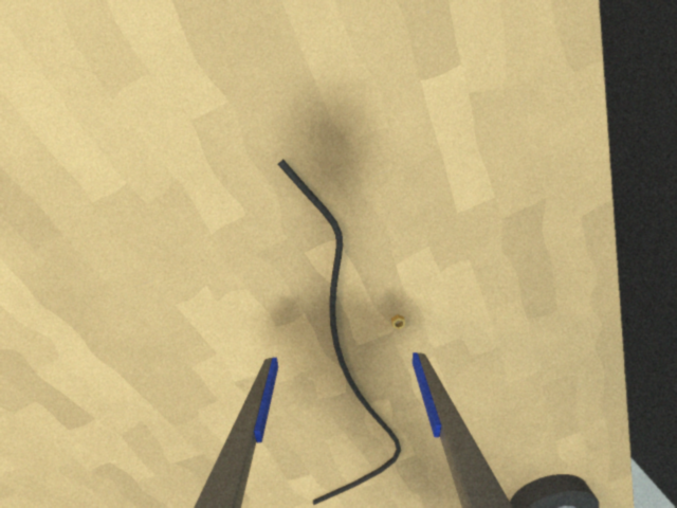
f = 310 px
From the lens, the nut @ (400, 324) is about 24 centimetres away.
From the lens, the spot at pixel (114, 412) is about 27 centimetres away.
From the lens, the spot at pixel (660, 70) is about 40 centimetres away.
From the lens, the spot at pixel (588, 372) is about 28 centimetres away.
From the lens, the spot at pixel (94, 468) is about 30 centimetres away.
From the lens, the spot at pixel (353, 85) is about 18 centimetres away.
